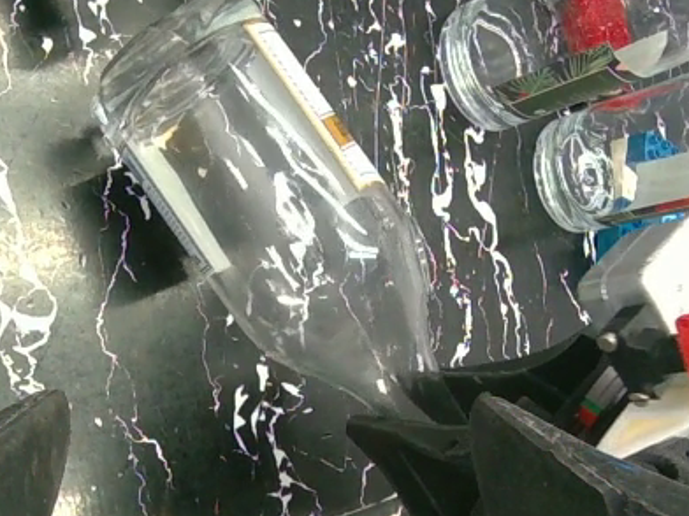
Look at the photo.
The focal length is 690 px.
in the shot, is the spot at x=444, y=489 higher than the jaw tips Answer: no
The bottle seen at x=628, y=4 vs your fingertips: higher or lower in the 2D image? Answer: higher
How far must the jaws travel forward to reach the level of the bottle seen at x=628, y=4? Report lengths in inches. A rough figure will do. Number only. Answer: 12
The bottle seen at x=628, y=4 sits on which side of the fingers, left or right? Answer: right
